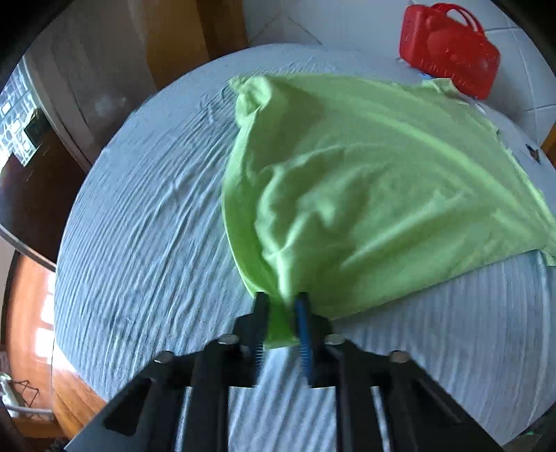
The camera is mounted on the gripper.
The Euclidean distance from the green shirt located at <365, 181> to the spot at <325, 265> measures eight centimetres.
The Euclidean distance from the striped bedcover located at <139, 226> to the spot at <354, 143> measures twenty-three centimetres.
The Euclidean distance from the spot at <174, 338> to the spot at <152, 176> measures eighteen centimetres.
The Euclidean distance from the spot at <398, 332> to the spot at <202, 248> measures sixteen centimetres.
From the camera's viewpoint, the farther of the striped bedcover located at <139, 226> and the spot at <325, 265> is the striped bedcover located at <139, 226>.
